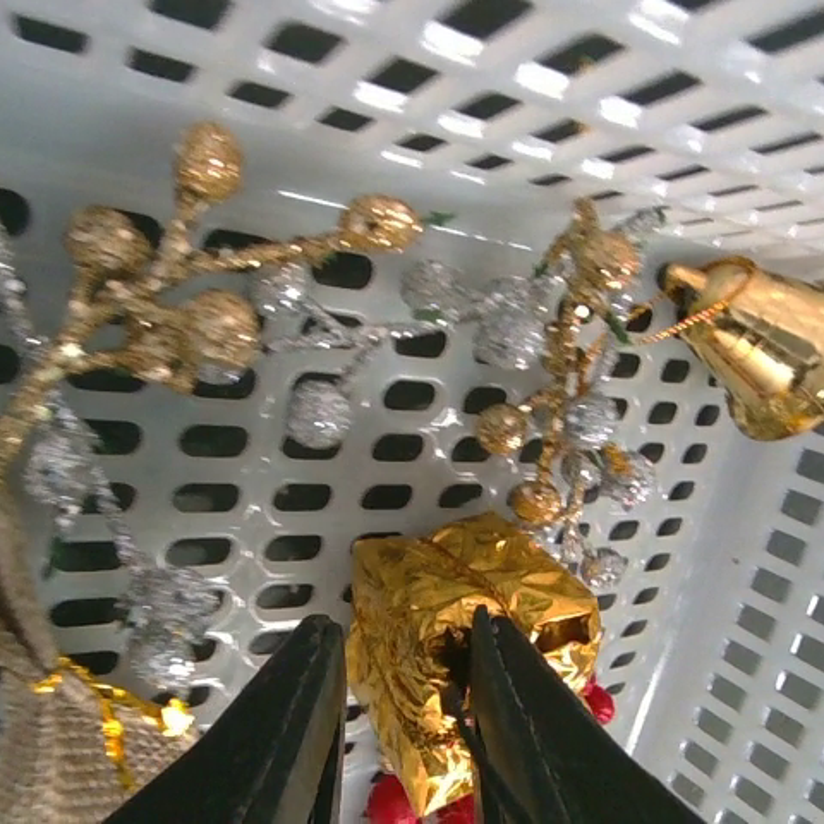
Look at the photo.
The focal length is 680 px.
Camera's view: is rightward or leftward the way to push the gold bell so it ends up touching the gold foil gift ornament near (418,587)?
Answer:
leftward
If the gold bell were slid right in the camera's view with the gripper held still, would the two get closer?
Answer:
no
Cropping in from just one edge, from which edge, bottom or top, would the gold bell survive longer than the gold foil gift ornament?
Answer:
bottom
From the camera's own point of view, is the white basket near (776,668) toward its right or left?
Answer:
right
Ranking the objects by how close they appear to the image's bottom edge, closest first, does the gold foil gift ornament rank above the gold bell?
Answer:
yes
